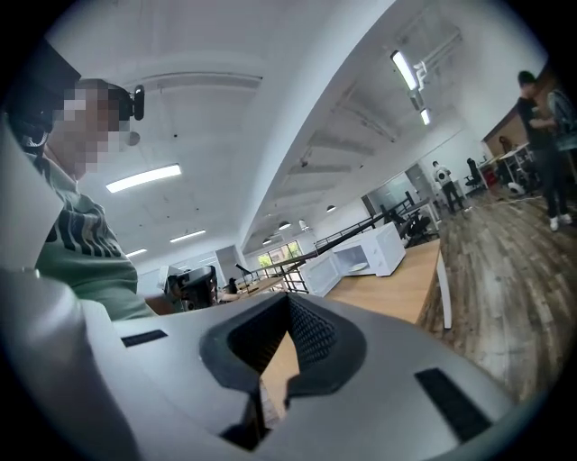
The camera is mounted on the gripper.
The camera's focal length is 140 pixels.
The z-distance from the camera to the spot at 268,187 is 205.2 cm.
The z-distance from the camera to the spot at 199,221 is 501.7 cm.
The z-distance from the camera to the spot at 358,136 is 362.0 cm.
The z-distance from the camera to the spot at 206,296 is 29.2 cm.
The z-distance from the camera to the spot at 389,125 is 322.1 cm.
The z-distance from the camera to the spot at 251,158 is 238.0 cm.
